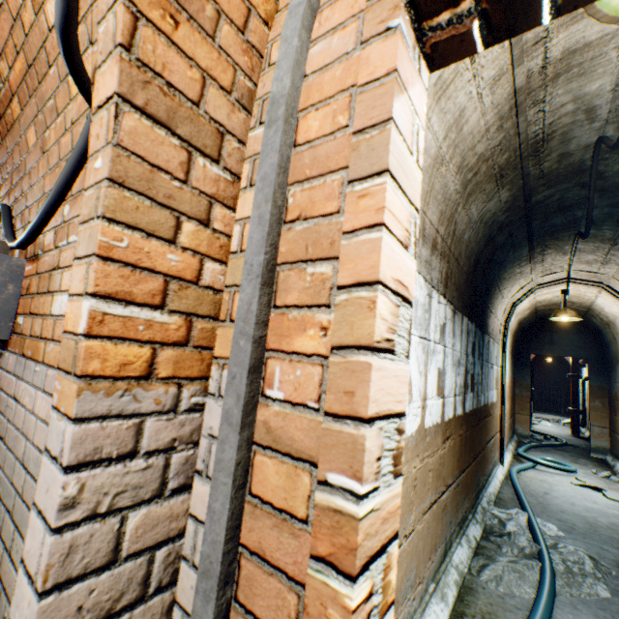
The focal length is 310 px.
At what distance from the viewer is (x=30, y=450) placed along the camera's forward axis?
3.68 ft

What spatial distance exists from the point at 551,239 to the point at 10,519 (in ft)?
15.7

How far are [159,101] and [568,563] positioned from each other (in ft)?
12.6

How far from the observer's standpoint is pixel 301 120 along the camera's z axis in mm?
761

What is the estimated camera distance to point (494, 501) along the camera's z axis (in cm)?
363

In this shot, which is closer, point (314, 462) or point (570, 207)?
point (314, 462)

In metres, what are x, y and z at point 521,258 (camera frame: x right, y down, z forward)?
(2.59, -0.62, 3.78)

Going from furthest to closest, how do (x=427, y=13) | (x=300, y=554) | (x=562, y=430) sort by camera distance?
(x=562, y=430) → (x=427, y=13) → (x=300, y=554)

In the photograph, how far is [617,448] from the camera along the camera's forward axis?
5.91 meters

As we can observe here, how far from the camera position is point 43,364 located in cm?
119

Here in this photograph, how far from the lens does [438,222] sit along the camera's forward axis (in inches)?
74.2

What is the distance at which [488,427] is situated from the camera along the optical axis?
12.9 ft

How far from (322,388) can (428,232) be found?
1487 mm

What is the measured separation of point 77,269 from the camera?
1.99 feet

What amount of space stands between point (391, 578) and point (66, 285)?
1.34 m

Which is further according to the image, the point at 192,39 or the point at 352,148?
the point at 192,39

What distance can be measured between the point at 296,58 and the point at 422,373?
59.5 inches

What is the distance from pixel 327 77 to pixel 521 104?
5.36ft

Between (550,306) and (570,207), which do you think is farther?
(550,306)

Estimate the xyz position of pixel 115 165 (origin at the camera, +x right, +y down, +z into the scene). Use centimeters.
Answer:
(-36, -27, 58)

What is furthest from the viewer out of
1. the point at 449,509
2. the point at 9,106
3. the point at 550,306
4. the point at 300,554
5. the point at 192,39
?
the point at 550,306

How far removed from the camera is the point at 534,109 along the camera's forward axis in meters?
1.81

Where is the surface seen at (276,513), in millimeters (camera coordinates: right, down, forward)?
(-64, 388, 590)
